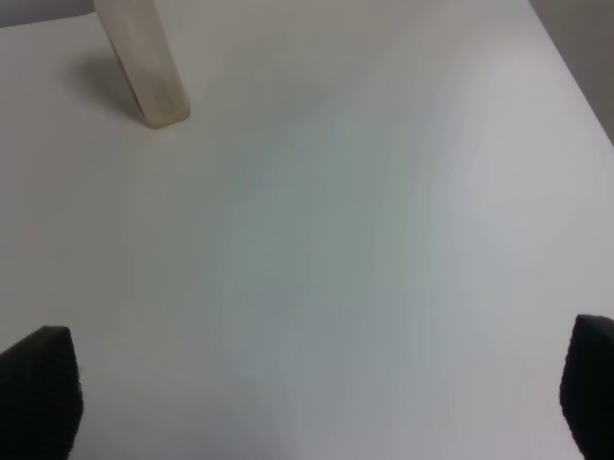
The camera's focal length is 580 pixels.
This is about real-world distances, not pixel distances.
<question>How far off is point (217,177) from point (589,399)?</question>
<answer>378 millimetres.</answer>
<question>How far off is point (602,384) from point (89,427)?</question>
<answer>308 millimetres.</answer>
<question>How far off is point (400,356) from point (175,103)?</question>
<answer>286 millimetres.</answer>
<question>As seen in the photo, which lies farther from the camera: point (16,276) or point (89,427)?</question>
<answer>Point (16,276).</answer>
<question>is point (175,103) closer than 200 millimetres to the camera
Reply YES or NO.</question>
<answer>NO.</answer>
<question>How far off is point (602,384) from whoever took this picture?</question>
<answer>108 millimetres.</answer>
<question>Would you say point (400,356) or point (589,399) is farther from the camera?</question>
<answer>Point (400,356).</answer>
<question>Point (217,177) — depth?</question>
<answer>461 millimetres.</answer>
